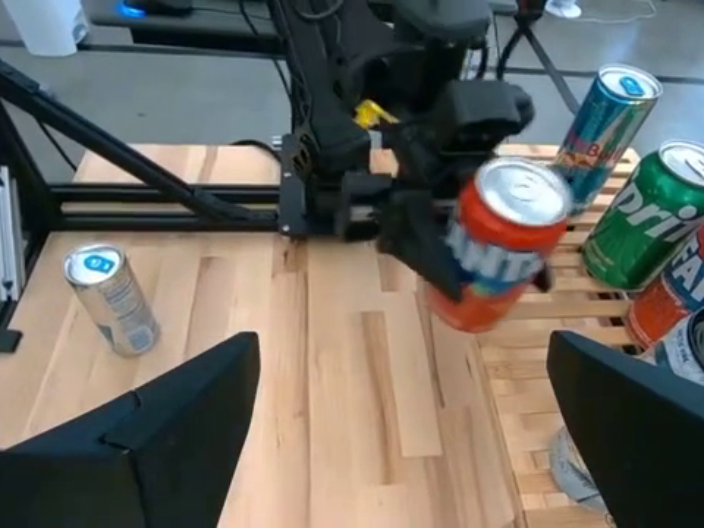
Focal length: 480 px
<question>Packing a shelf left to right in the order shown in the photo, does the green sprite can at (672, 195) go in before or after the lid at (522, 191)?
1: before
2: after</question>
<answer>2</answer>
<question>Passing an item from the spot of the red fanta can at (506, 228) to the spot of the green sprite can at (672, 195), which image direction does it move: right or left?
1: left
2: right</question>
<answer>2</answer>
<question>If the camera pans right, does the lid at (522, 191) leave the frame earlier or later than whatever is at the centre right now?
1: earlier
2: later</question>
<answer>2</answer>
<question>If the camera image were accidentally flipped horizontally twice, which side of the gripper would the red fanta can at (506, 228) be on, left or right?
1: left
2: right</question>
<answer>2</answer>
